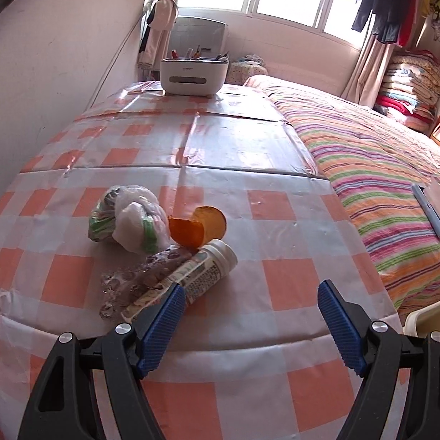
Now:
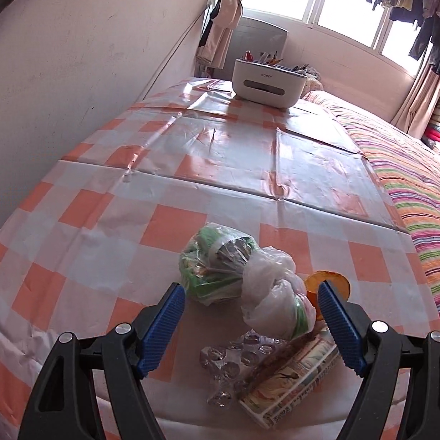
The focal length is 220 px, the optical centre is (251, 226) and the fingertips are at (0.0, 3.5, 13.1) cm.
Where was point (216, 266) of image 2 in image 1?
[105, 209]
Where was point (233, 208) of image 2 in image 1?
[141, 179]
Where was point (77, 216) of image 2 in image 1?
[32, 208]
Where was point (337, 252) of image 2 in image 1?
[233, 199]
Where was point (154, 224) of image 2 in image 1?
[83, 201]
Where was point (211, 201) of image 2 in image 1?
[126, 177]
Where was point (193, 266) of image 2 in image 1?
[93, 214]
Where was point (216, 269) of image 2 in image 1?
[105, 210]
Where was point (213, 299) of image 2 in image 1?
[105, 233]
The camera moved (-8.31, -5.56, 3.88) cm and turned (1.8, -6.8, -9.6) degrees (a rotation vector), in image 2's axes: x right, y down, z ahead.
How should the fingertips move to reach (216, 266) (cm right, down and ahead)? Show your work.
In image 1: (105, 209)
Lens distortion: too large to triangulate
Estimated depth ≈ 13.9 cm
Right of the camera = (x − centre x) × depth / focal length = (216 − 251) × 13.9 / 220 = -2.2 cm
Down from the camera = (y − centre y) × depth / focal length = (266 − 226) × 13.9 / 220 = 2.5 cm
From the fingertips = (right, down, depth) − fingertips = (-2.2, 2.5, 13.9) − (0.0, 3.5, 13.1) = (-2.2, -1.0, 0.8) cm
Between the fingers? maybe
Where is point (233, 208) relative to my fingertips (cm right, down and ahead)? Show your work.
In image 1: (141, 179)
Lens distortion: too large to triangulate
Estimated depth ≈ 24.5 cm
Right of the camera = (x − centre x) × depth / focal length = (233 − 251) × 24.5 / 220 = -2.0 cm
Down from the camera = (y − centre y) × depth / focal length = (208 − 226) × 24.5 / 220 = -2.0 cm
From the fingertips = (right, down, depth) − fingertips = (-2.0, -2.0, 24.5) − (0.0, 3.5, 13.1) = (-2.0, -5.5, 11.4) cm
Between the fingers? no
